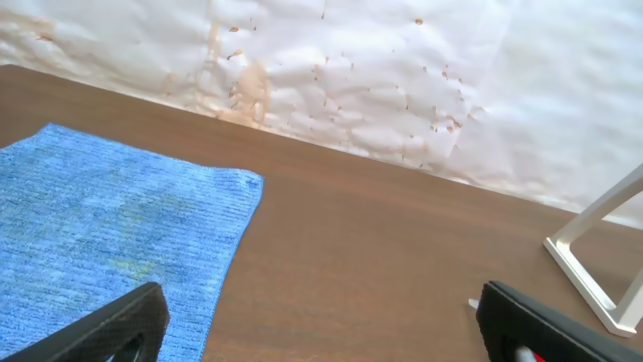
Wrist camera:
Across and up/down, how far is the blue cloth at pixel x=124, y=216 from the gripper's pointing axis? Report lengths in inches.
The gripper should go 8.1 inches left and 4.1 inches down.

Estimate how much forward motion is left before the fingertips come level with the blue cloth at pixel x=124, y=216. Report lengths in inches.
Around 7.6 inches forward.

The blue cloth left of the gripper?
Yes

